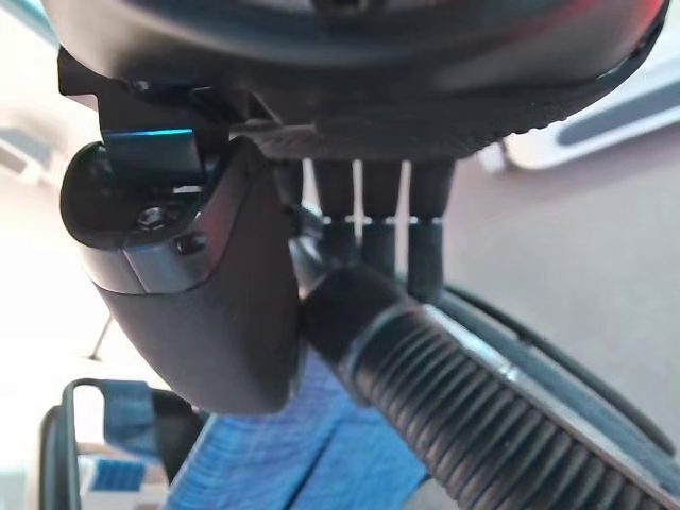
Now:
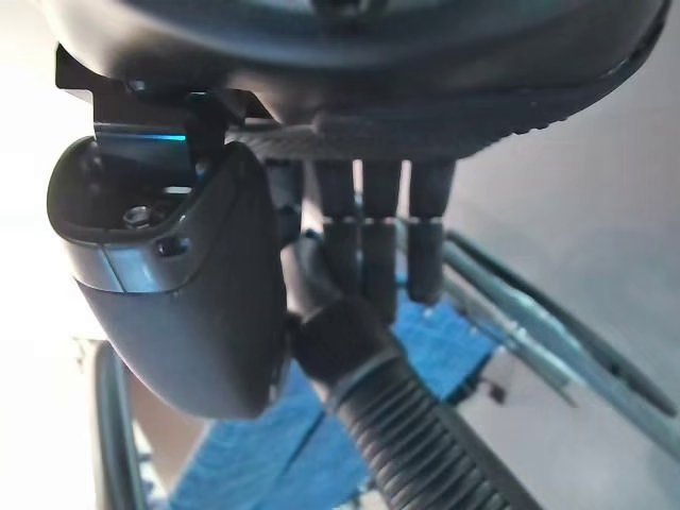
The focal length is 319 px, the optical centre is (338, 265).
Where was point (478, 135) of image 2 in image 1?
on the gripper
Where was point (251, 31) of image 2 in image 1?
on the gripper
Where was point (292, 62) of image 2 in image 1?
on the gripper
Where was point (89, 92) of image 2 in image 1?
on the gripper
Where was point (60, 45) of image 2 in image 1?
on the gripper
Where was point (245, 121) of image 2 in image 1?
on the gripper
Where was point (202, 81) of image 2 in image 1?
on the gripper
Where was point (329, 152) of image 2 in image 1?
on the gripper
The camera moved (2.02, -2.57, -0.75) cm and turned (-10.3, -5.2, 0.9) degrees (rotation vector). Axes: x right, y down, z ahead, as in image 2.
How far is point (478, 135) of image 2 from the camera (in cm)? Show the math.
Match in image 1: it moves with the camera, so can't triangulate
Estimated depth ≈ 6.6 cm
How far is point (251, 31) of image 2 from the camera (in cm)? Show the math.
Match in image 1: it moves with the camera, so can't triangulate
Estimated depth ≈ 4.1 cm
